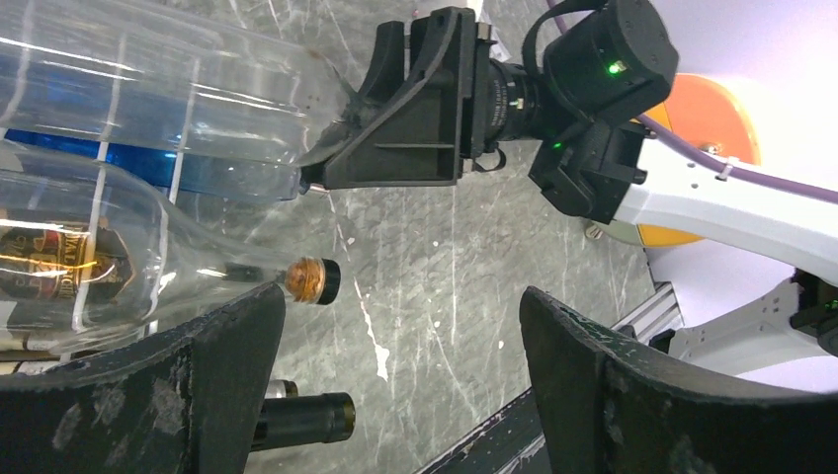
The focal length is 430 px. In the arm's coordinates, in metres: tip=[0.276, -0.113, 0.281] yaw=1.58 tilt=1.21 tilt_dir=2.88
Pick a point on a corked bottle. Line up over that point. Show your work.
Corked bottle: at (306, 279)
Spot straight below the gripper: (228, 318)
Gap right in the image ≈ 0.008 m
Gap up in the image ≈ 0.017 m
Image right, in the arm's axes = (cos(yaw), sin(yaw)) = (cos(1.58), sin(1.58)) = (-0.009, 1.000)
Image up, in the arm's axes = (-sin(yaw), cos(yaw)) = (-1.000, -0.009)
Move = gap right × image right + gap up × image up = 0.008 × (-0.009, 1.000) + 0.017 × (-1.000, -0.009) = (-0.017, 0.008) m
New position = tip + move = (0.276, -0.113) + (-0.017, 0.008) = (0.259, -0.105) m
Distance to move = √((-0.017)² + 0.008²) = 0.019 m
Already lined up (within 0.02 m)? 0.019 < 0.02, so yes
